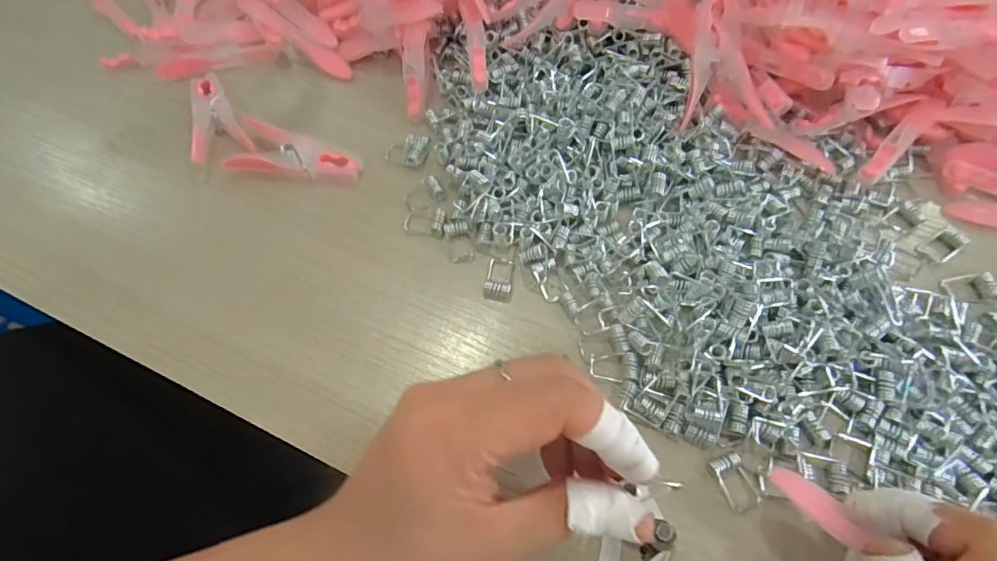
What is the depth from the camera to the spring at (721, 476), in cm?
22.3
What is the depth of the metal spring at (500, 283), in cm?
27.3
